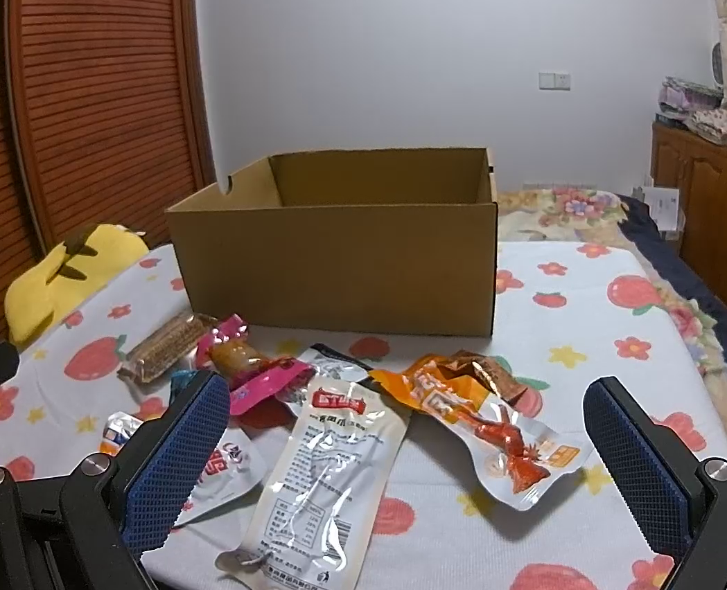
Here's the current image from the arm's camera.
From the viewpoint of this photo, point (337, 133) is 7.2 feet away.
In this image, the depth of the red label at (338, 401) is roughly 1.0 feet.
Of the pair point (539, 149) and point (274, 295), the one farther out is point (539, 149).
